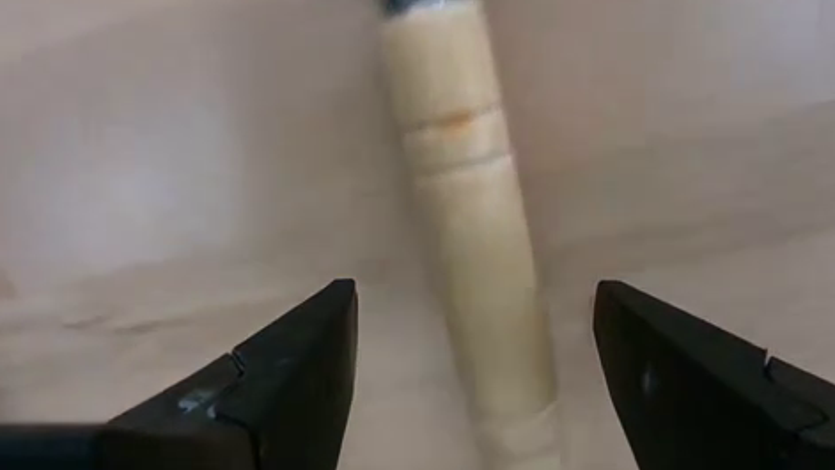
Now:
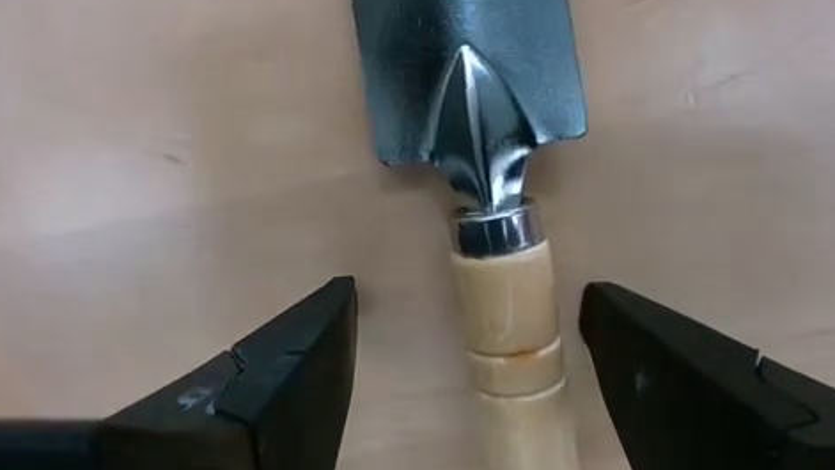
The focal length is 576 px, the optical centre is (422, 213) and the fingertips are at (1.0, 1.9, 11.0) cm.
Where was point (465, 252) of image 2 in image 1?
[388, 18]
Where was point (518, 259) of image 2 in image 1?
[437, 16]
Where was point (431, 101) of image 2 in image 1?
out of view
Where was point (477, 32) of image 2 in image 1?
out of view
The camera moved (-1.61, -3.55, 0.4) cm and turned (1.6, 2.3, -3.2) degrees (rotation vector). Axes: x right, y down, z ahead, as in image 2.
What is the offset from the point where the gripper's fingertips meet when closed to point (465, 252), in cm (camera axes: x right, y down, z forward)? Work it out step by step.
Match in image 1: (388, 18)
Lens distortion: small
Corrected for the turn = (388, 18) rotated by (-1.6, -2.3, 3.2) degrees = (376, 33)
Shift in y = 33 - 252 = -219 px
Pixels from centre = 33 - 213 = -180 px
Depth = (focal length * move down - pixels from centre * move ahead) / shift = (576 * (-3.55) - (-180) * 0.4) / (-219) = (-2044.8 - (-72)) / (-219) = -1972.8 / (-219) = 9.0 cm
Right of the camera = (x - centre x) * depth / focal length = (465 - 422) * 9.0 / 576 = 0.7 cm
Down from the camera = (y - centre y) * depth / focal length = (252 - 213) * 9.0 / 576 = 0.6 cm
From the fingertips = (right, down, depth) - fingertips = (0.7, 0.6, 9.0) - (1.0, 1.9, 11.0) = (-0.3, -1.3, -2.0) cm
Between the fingers? no
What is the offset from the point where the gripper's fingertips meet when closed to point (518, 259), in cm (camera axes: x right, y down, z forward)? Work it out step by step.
Match in image 1: (437, 16)
Lens distortion: small
Corrected for the turn = (437, 16) rotated by (-1.6, -2.3, 3.2) degrees = (424, 34)
Shift in y = 34 - 259 = -225 px
Pixels from centre = 34 - 213 = -179 px
Depth = (focal length * move down - pixels from centre * move ahead) / shift = (576 * (-3.55) - (-179) * 0.4) / (-225) = (-2044.8 - (-71.6)) / (-225) = -1973.2 / (-225) = 8.8 cm
Right of the camera = (x - centre x) * depth / focal length = (518 - 422) * 8.8 / 576 = 1.5 cm
Down from the camera = (y - centre y) * depth / focal length = (259 - 213) * 8.8 / 576 = 0.7 cm
From the fingertips = (right, down, depth) - fingertips = (1.5, 0.7, 8.8) - (1.0, 1.9, 11.0) = (0.5, -1.2, -2.2) cm
Between the fingers? no
